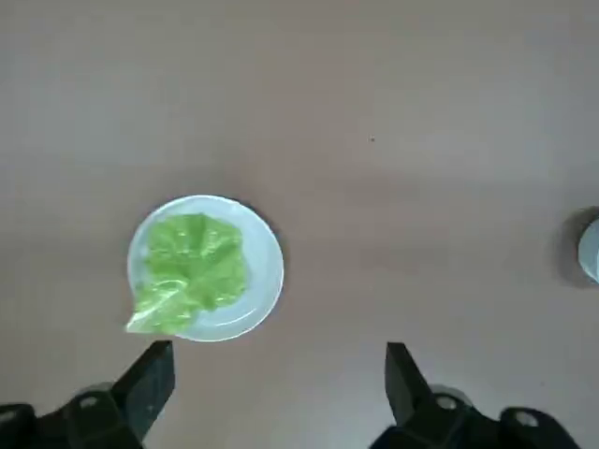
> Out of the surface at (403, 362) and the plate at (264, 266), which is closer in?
The surface at (403, 362), I think.
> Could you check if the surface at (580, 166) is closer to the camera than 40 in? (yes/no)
yes
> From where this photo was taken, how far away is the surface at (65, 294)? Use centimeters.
It's 45.1 cm away.
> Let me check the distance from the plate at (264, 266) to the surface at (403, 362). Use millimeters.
Just about 345 mm.
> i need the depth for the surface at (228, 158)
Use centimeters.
Roughly 43.3 cm.
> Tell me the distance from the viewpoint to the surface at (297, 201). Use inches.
The camera is 17.8 in from the surface at (297, 201).
